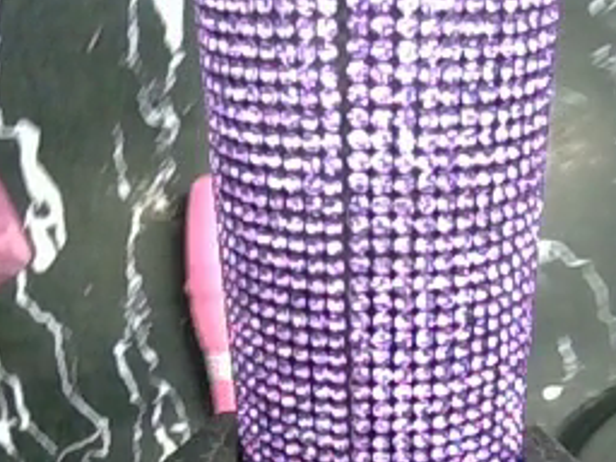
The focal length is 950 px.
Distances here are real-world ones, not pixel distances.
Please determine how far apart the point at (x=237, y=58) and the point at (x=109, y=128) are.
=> A string stretched from the point at (x=237, y=58) to the point at (x=109, y=128) would measure 26.6 cm.
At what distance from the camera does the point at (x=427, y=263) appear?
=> The image puts the point at (x=427, y=263) at a depth of 10.1 cm.
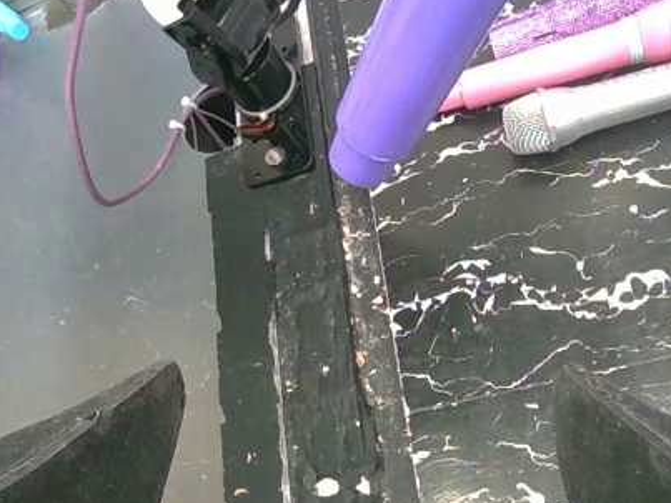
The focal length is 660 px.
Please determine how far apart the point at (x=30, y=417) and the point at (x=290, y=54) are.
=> A string stretched from the point at (x=30, y=417) to the point at (x=290, y=54) would measure 42.8 cm.
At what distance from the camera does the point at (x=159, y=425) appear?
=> The image puts the point at (x=159, y=425) at a depth of 13.4 cm.
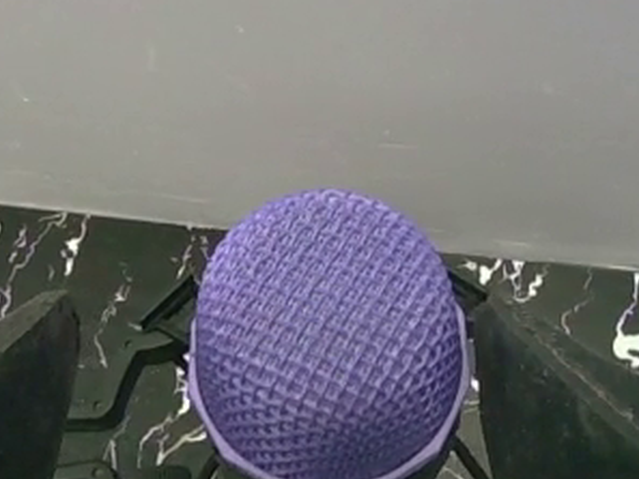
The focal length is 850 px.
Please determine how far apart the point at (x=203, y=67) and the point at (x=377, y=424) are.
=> A string stretched from the point at (x=203, y=67) to the point at (x=377, y=424) would measure 30.5 cm.
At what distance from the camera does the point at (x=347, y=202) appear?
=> The image puts the point at (x=347, y=202) at a depth of 13.7 cm.
